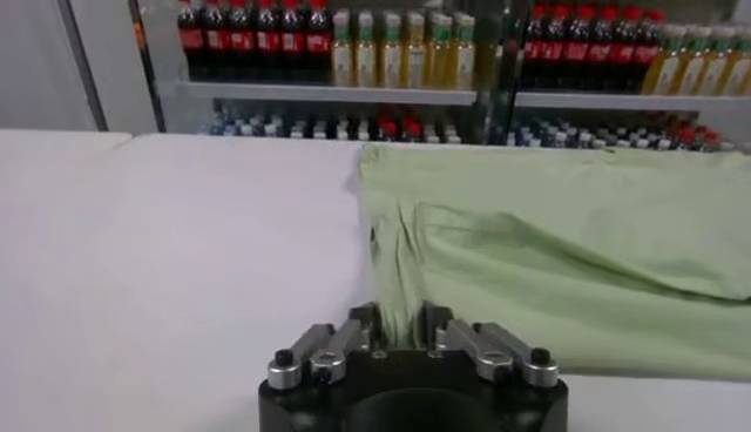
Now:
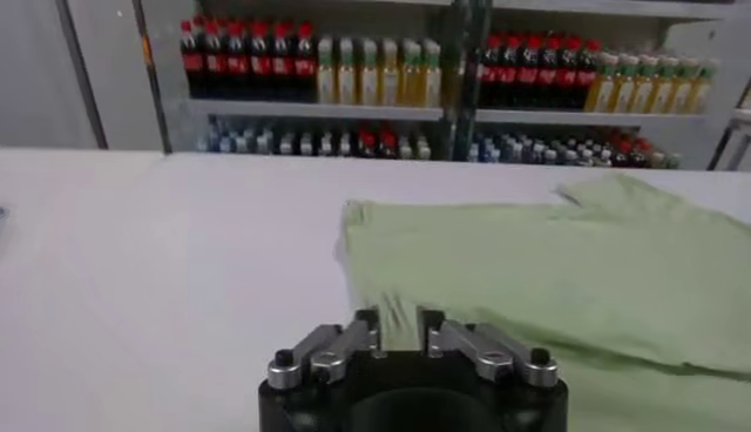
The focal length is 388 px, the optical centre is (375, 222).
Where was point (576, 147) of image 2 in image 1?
[628, 136]
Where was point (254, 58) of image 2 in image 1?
[260, 33]
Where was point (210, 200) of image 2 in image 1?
[178, 195]
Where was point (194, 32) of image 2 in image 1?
[192, 4]
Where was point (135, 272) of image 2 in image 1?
[22, 318]
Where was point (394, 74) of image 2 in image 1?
[421, 51]
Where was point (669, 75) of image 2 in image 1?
[746, 50]
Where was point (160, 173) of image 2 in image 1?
[117, 158]
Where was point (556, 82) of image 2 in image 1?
[610, 59]
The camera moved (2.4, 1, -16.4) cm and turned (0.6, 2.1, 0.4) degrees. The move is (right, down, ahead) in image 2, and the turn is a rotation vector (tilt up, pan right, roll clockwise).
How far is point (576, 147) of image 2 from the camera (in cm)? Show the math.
Same point in image 1: (628, 136)
Lens distortion: small
With the camera's turn undone = (628, 136) rotated by (-0.6, -2.1, -0.4) degrees = (607, 140)
Shift in x = 607 − 576 = 31 px
Pixels from centre = 607 − 375 = 232 px
Depth = (focal length × move right − pixels from centre × move ahead) ÷ shift = (388 × 2.4 − 232 × (-16.4)) ÷ 31 = (931.2 − (-3804.8)) ÷ 31 = 4736 ÷ 31 = 152.8 cm
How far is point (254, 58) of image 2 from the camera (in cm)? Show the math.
Same point in image 1: (260, 33)
Lens distortion: small
With the camera's turn undone = (260, 33) rotated by (-0.6, -2.1, -0.4) degrees = (244, 37)
Shift in y = 37 − 58 = -21 px
Pixels from centre = 37 − 222 = -185 px
Depth = (focal length × move down − pixels from centre × move ahead) ÷ shift = (388 × 1 − (-185) × (-16.4)) ÷ (-21) = (388 − 3034) ÷ (-21) = -2646 ÷ (-21) = 126.0 cm
